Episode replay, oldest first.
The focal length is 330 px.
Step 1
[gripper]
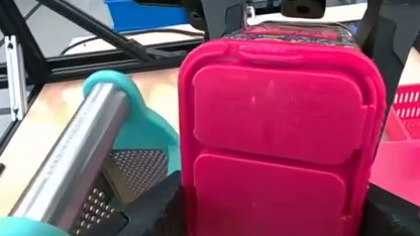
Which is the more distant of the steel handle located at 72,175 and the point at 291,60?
the steel handle located at 72,175

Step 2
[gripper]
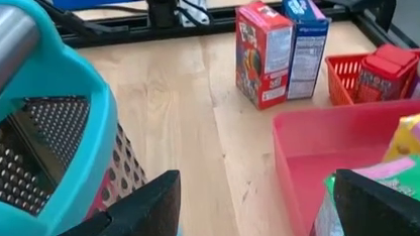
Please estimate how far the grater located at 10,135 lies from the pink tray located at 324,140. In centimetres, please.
30.5 cm

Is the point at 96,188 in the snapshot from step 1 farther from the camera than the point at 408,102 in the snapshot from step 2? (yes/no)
no

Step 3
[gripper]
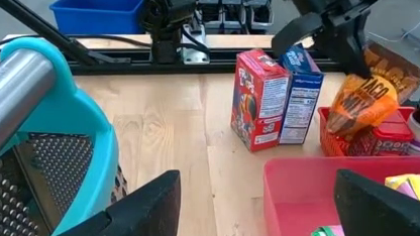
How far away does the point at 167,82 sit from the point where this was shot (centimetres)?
61.7 cm

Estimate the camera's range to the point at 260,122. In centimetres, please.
43.7 cm

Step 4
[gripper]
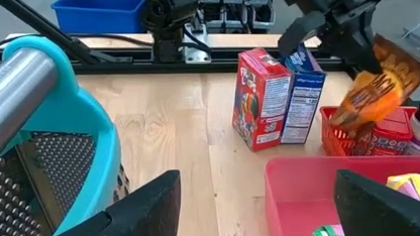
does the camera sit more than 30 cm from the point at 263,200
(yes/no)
yes

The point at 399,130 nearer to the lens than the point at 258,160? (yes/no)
yes

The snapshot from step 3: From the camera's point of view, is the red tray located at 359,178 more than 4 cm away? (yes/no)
yes

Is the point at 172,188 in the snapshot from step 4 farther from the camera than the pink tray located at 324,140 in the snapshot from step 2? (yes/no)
no

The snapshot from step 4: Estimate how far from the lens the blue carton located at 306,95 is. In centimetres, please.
42.2 cm

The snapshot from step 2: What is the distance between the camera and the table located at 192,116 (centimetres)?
45.6 cm

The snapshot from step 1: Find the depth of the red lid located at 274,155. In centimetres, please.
7.7 cm

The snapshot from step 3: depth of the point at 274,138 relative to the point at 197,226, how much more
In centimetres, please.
9.7 cm

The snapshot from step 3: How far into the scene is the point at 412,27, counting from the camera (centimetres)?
313.1 cm

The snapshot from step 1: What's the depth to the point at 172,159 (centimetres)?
20.5 cm

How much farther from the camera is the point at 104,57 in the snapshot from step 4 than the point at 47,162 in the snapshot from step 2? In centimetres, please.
37.6 cm

